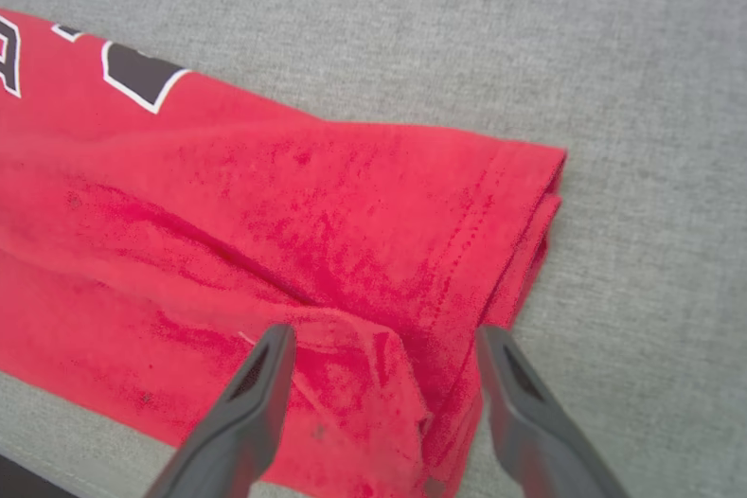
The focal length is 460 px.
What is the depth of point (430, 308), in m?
0.139
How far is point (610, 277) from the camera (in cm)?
13.9
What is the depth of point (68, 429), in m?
0.196
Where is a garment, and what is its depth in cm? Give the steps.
Location: (63, 201)
Edges: (87, 408), (174, 64)
Apparent span = √((174 - 87)² + (408 - 64)²) = 355 px
Real span ≈ 13.4 cm
Distance = focal length · real span / apparent span = 460 · 13.4 / 355 = 17.4 cm
